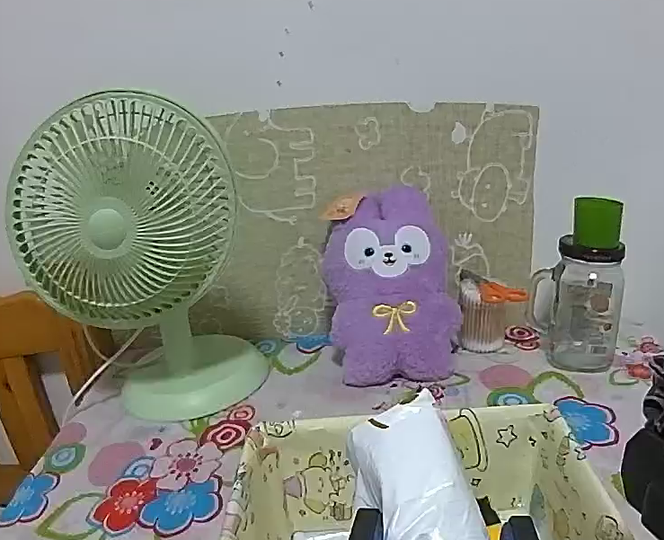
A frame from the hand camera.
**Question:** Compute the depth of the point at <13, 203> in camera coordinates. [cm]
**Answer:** Approx. 43.8 cm.

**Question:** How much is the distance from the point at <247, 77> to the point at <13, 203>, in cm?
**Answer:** Approx. 30.4 cm.

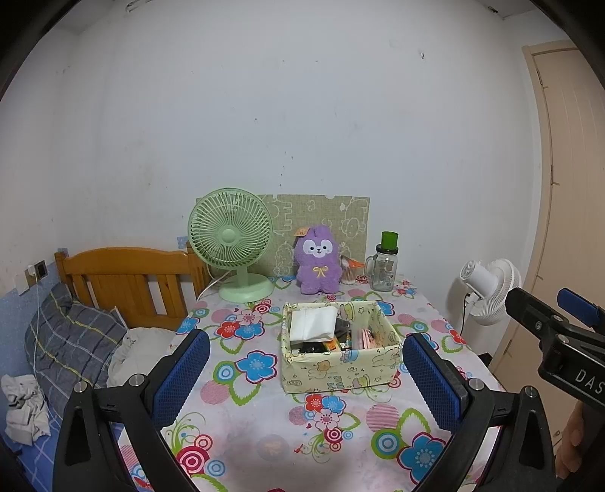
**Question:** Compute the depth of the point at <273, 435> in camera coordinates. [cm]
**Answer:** Approx. 28.0 cm.

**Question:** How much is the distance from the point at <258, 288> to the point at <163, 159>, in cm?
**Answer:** Approx. 56.9 cm.

